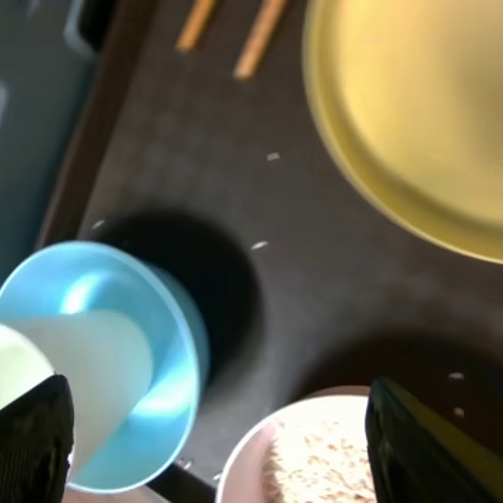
How should the jaws travel relative to themselves to get to the dark serving tray @ (200, 183)?
=> 0.3 inches to the left, 0.1 inches up and 6.3 inches forward from the fingertips.
What forward distance along the gripper's axis separates the fingertips from the blue bowl @ (80, 277)?
=> Close to 5.8 inches.
Is the blue bowl @ (80, 277) on the left or right of the gripper as seen in the photo?
=> Left for the blue bowl @ (80, 277).
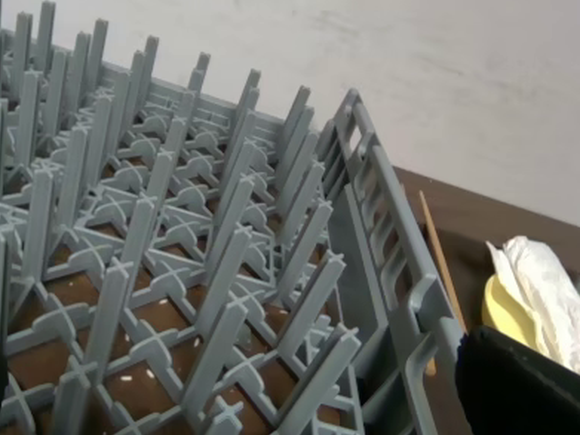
What forward distance along the gripper's axis separates the fingertips from the yellow plate @ (506, 316)?
=> Close to 9.6 inches.
Is the yellow plate @ (506, 316) on the left or right of the gripper as seen in the photo?
=> Right for the yellow plate @ (506, 316).
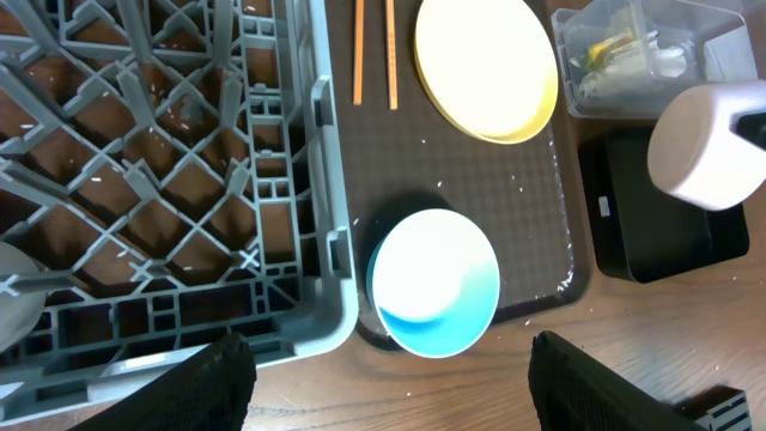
What forward distance along the gripper's axis separates the fingertips from the yellow plate @ (485, 60)?
=> Close to 15.1 inches.
Is the yellow plate @ (485, 60) on the left or right of the gripper as seen in the photo?
=> Right for the yellow plate @ (485, 60).
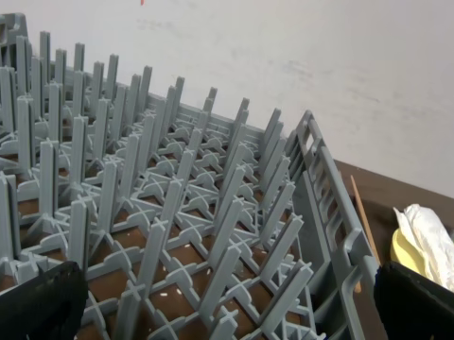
What forward distance along the gripper's axis separates the fingertips from the yellow plate @ (406, 255)?
=> Close to 9.6 inches.
Is the yellow plate @ (406, 255) on the left or right of the gripper as seen in the photo?
=> Right for the yellow plate @ (406, 255).
